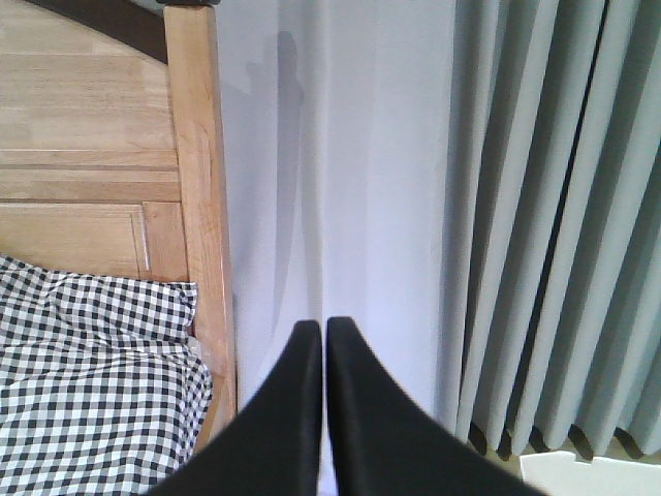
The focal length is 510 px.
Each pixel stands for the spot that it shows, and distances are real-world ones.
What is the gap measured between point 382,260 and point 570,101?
1.493 feet

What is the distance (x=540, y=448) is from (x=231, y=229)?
98.3cm

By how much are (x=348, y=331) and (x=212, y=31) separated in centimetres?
72.9

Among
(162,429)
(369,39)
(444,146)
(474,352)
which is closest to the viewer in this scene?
(162,429)

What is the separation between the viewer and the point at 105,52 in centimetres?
75.4

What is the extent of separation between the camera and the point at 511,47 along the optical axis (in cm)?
94.7

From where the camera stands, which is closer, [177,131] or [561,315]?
[177,131]

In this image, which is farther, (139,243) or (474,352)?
(474,352)

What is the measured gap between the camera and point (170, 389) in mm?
717

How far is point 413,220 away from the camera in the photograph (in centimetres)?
94.1

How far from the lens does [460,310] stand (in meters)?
1.109

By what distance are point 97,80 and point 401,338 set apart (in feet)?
2.300

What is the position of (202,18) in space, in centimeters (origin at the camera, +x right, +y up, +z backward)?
(-16.3, 29.2, -72.2)

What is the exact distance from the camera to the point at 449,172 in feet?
3.240

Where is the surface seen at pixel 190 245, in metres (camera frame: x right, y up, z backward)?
(-0.213, -0.032, -0.849)

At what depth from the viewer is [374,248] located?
96.1 cm

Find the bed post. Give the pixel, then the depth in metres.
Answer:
(198, 196), 0.818 metres

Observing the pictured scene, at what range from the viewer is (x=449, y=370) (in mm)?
1172
